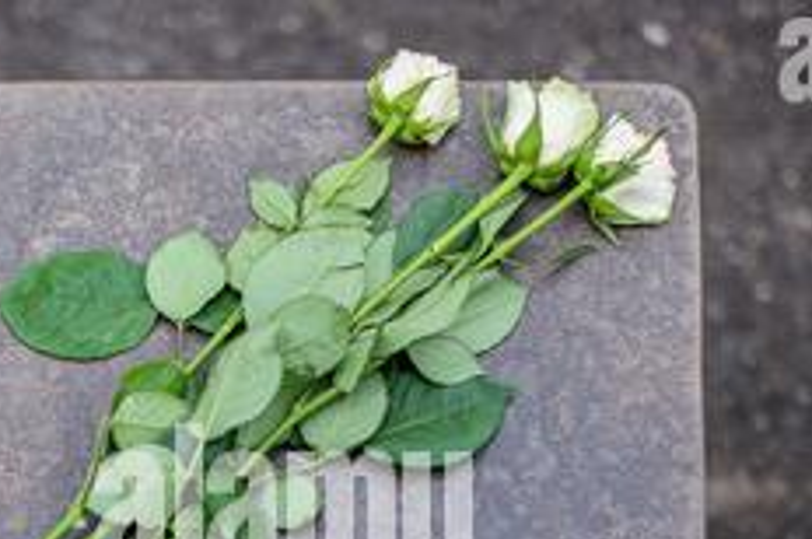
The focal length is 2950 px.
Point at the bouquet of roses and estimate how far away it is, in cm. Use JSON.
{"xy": [292, 355], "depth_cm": 144.0}
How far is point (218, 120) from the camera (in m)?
1.557
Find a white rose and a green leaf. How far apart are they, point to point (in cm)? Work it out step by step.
White rose: pixel (544, 131), depth ~ 148.4 cm
Green leaf: pixel (78, 306), depth ~ 152.4 cm
Gap in the image plane ~ 25.2 cm
Depth gap = 152.4 - 148.4 = 4.0 cm
Total distance = sqrt(gap in the image plane**2 + depth gap**2) = sqrt(25.2**2 + 4.0**2) = 25.5 cm
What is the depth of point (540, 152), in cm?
148.7
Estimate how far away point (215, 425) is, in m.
1.441
